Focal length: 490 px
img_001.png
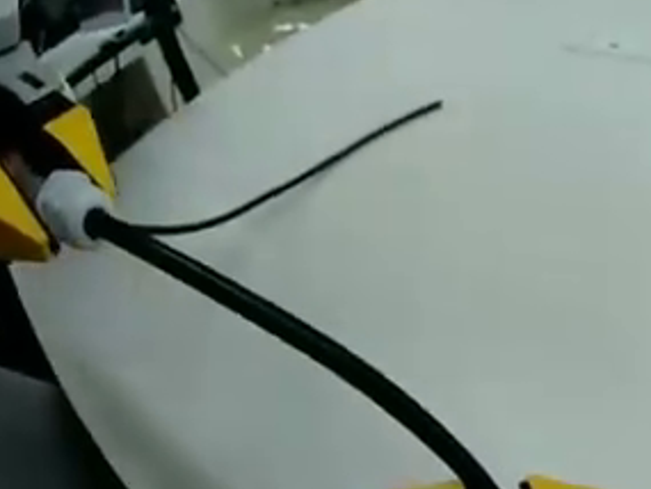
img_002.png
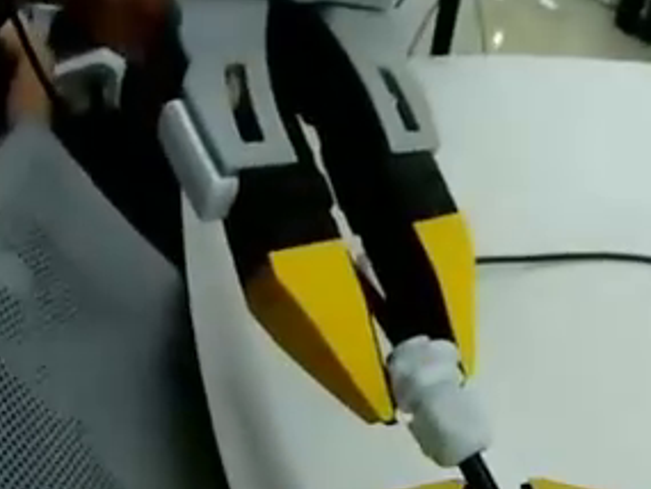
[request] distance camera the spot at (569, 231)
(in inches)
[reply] 15.1 inches
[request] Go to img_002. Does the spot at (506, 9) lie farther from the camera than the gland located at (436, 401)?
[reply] yes
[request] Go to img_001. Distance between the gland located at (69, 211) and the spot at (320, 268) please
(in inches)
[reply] 8.0 inches
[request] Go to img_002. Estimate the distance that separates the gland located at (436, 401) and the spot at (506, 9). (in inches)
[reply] 137.7 inches
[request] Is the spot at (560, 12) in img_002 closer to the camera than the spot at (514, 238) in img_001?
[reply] no
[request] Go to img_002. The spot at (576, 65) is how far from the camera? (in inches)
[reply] 25.1 inches
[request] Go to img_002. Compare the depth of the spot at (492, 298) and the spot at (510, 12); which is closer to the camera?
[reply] the spot at (492, 298)
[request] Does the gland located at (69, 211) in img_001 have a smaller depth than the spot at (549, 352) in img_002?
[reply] yes
